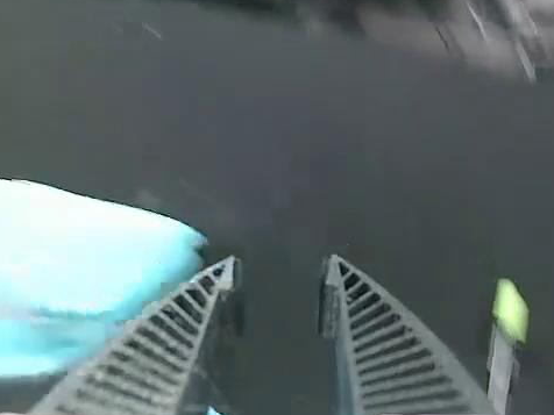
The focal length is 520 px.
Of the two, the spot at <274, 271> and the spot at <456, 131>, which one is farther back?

the spot at <456, 131>

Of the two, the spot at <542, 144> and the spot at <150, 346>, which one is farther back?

the spot at <542, 144>

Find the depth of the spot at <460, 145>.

roughly 380mm

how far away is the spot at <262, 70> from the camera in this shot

roughly 423mm

